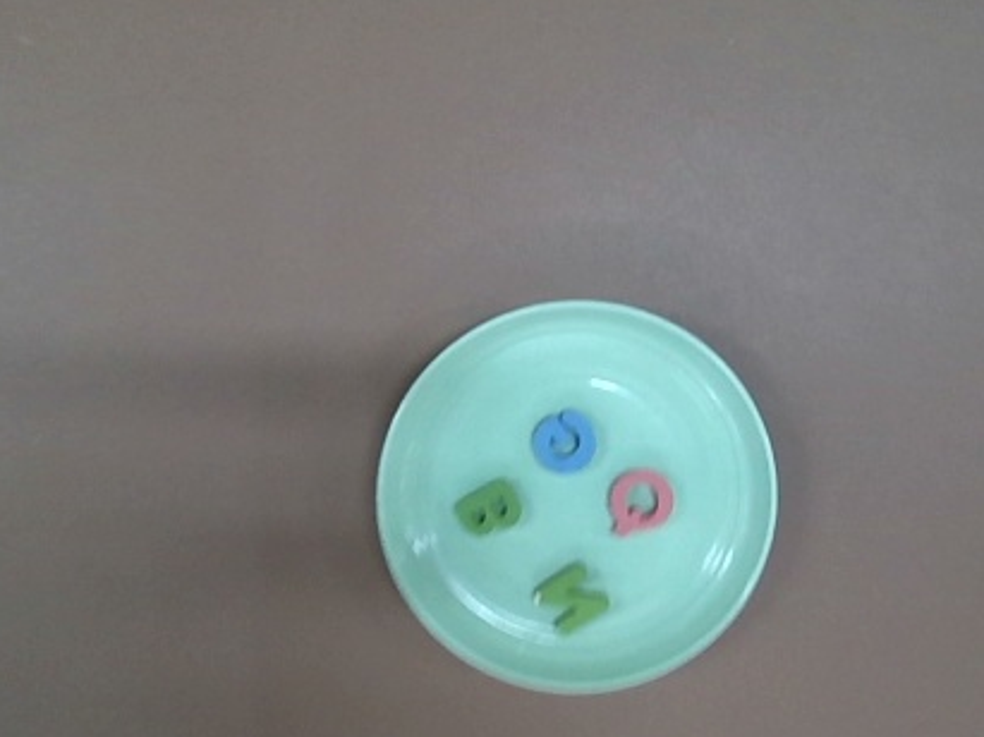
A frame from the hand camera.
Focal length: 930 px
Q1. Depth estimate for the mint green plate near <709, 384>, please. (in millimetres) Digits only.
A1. 455

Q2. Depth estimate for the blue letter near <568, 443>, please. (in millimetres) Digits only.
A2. 473

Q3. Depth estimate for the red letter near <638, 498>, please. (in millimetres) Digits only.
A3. 476

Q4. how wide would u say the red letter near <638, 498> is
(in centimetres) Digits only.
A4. 3.3

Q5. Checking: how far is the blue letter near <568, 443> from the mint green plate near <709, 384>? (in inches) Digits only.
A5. 3.0

